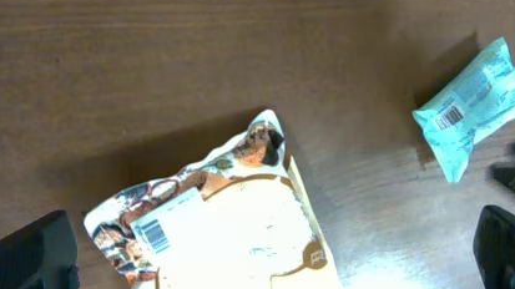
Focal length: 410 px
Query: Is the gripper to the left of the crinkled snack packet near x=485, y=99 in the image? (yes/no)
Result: yes
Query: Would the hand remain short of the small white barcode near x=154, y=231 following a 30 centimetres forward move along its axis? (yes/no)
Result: no
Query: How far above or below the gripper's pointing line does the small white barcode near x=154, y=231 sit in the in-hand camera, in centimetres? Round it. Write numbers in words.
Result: down thirteen centimetres
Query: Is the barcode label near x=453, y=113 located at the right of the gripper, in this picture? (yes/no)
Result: yes
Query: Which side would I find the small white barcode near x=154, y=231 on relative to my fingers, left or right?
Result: left
